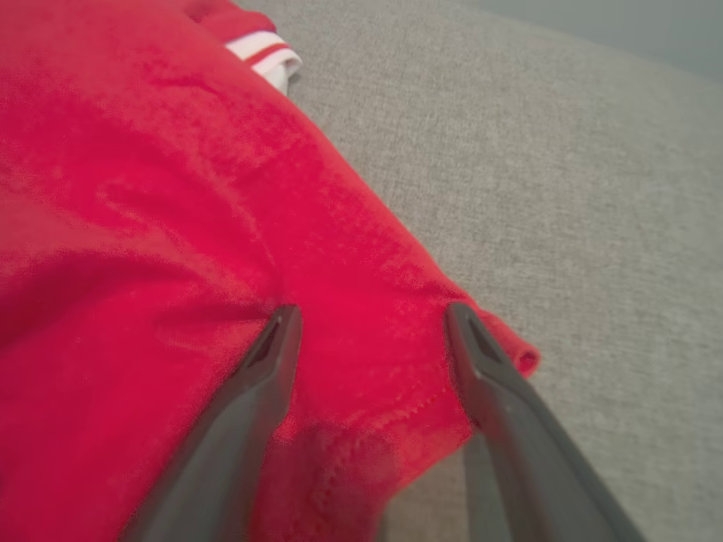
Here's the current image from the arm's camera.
What's the camera's distance to pixel [657, 26] (m)?
About 0.412 meters
What's the camera's distance to pixel [481, 59] (m)?
About 0.140 meters
What's the camera's distance to pixel [553, 179] (m)?
About 0.110 meters
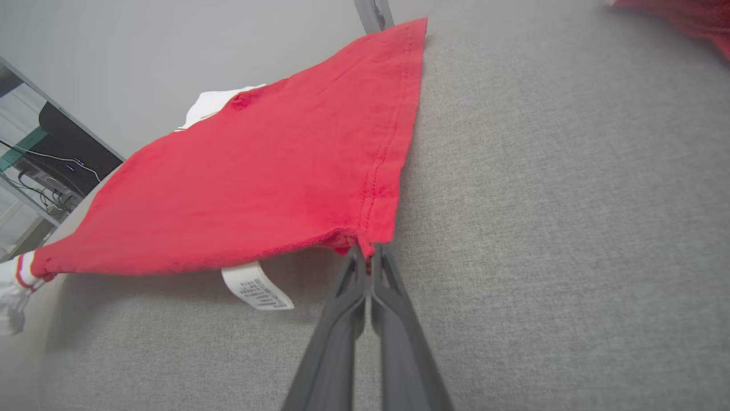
What's the camera's distance to pixel [556, 136] (m)?
About 0.157 meters
What's the camera's distance to the garment at [256, 170] (m)?
About 0.219 meters
What's the camera's distance to pixel [529, 230] (m)?
About 0.135 meters
